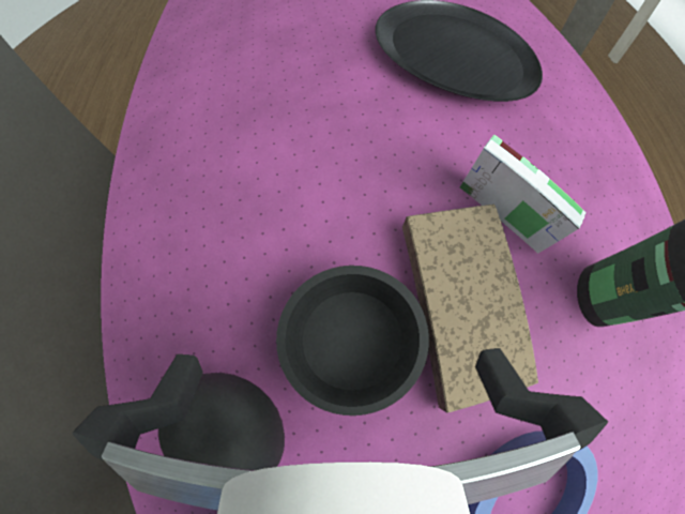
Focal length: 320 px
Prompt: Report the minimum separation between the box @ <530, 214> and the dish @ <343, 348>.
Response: About 8.9 cm.

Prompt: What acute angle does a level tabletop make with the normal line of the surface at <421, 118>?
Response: About 90 deg.

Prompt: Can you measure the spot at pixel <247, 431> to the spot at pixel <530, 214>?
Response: About 19.6 cm.

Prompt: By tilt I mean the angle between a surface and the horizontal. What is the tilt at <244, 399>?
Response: About 64 deg.

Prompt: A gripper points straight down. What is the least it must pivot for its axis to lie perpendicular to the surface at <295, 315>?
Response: About 83 deg.

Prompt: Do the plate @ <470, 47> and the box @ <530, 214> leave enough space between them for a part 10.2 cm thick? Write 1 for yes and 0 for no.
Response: 0

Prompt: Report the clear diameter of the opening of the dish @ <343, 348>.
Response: About 6.7 cm.

